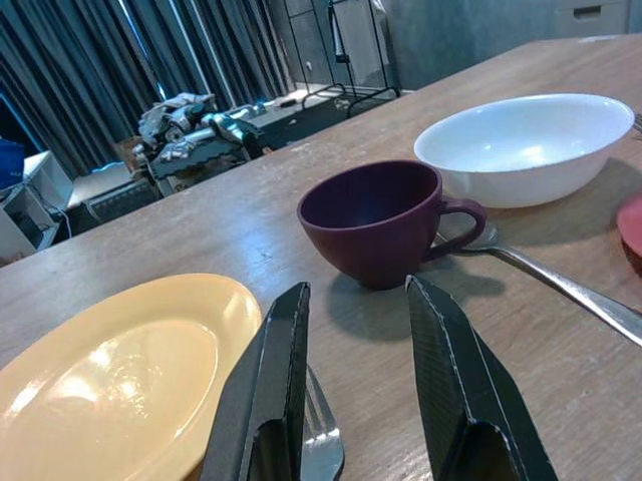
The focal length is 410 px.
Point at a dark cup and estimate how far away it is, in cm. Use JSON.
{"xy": [395, 199], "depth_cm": 30.1}
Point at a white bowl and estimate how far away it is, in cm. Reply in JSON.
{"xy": [525, 150], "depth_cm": 37.2}
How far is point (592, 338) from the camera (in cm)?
19.7
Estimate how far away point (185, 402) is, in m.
0.233
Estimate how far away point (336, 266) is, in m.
0.258
